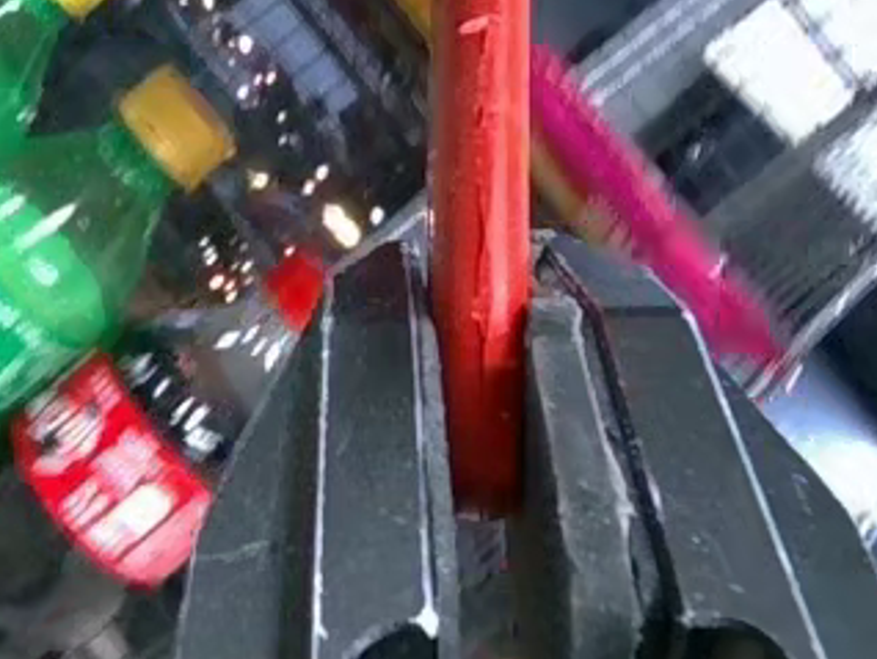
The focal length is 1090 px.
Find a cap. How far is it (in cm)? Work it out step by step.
Position in the image: (161, 108)
Edge pixels: (149, 150), (205, 100)
Size in the image = sqrt((205 - 149)^2 + (150 - 100)^2) = 75 px
True size: about 1.9 cm
Distance = focal length * true size / size in the image = 1090 * 1.9 / 75 = 27.6 cm
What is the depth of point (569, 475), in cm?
6.7
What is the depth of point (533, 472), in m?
0.073
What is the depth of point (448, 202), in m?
0.081
